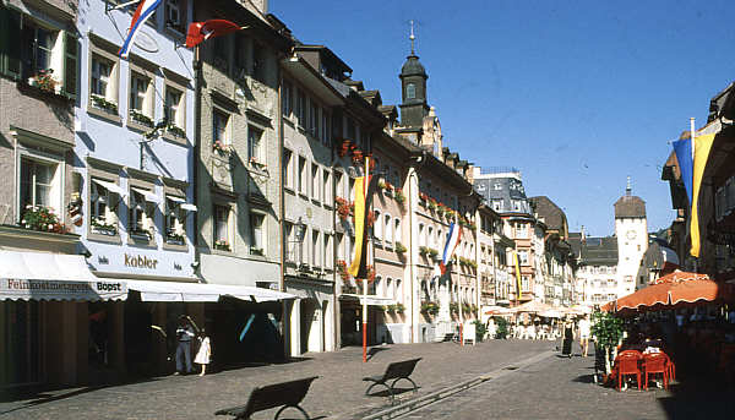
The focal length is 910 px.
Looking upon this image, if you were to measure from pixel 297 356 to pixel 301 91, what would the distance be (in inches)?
435

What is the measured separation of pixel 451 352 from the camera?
1582 inches

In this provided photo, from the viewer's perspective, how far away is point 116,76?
2430cm

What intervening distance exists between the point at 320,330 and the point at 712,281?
21.6 m

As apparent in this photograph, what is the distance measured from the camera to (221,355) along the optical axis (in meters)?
30.0

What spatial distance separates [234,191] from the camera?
30406 millimetres

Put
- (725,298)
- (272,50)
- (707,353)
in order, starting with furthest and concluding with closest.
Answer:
(272,50), (707,353), (725,298)

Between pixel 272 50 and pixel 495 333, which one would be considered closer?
pixel 272 50

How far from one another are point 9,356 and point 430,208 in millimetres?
39077

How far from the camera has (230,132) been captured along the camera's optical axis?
1194 inches

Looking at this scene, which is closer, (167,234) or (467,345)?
(167,234)

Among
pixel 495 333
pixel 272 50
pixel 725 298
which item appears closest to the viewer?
pixel 725 298

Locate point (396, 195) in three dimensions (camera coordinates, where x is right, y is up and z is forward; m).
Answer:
(1.63, 0.83, 51.47)

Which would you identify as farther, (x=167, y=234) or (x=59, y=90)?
(x=167, y=234)

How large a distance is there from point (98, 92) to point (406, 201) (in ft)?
102

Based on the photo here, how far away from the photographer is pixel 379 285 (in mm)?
47688

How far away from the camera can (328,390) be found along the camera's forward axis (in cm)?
2020

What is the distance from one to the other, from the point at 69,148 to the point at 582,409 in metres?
13.6

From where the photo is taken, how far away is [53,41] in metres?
22.0

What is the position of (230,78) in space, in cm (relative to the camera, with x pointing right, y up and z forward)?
(-461, 442, 3073)

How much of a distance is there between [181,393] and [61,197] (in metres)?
5.94

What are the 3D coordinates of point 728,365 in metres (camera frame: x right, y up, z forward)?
(8.00, -3.45, 20.20)

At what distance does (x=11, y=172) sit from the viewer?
794 inches
